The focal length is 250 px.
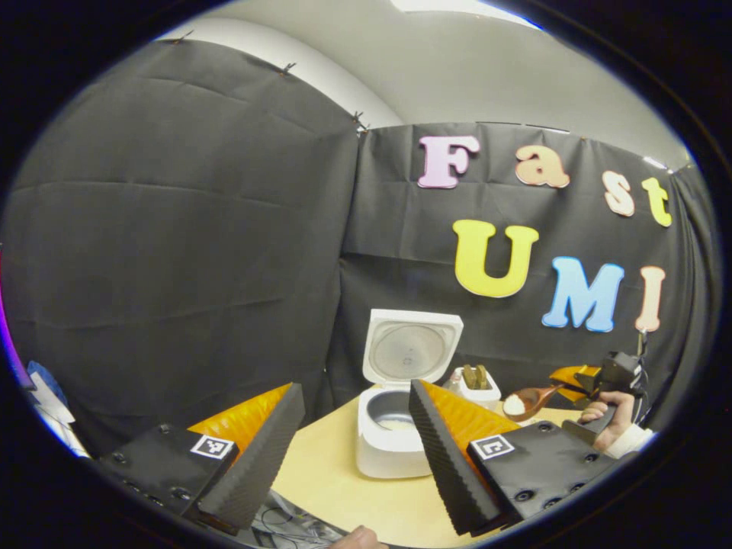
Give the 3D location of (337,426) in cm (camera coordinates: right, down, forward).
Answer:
(-8.6, 54.5, 62.7)

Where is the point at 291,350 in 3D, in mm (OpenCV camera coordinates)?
(-331, 385, 1005)

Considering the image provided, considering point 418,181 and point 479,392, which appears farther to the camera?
point 418,181

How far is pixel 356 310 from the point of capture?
120.4 centimetres

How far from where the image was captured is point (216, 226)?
0.667m

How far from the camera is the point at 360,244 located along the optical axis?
4.017 ft

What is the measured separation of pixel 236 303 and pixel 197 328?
179 mm

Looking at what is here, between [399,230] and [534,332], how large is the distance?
2.666 ft

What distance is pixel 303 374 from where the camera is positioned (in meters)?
1.066

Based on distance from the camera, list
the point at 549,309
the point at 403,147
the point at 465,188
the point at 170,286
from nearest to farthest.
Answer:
the point at 170,286 < the point at 549,309 < the point at 465,188 < the point at 403,147

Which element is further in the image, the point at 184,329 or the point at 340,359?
the point at 340,359

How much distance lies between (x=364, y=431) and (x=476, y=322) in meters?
0.722

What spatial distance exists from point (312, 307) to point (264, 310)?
10.43 inches

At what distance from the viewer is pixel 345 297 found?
4.046 ft

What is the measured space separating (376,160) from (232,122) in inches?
32.80

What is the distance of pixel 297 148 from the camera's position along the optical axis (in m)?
0.914

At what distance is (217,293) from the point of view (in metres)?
0.702

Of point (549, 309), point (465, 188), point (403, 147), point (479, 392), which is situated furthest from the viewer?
point (403, 147)

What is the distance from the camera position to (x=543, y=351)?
2.611ft

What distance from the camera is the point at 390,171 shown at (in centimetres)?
118.6

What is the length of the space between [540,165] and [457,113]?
2.430 m

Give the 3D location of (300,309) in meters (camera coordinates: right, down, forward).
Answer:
(-0.291, 0.177, 1.037)

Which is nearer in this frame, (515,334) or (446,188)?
(515,334)
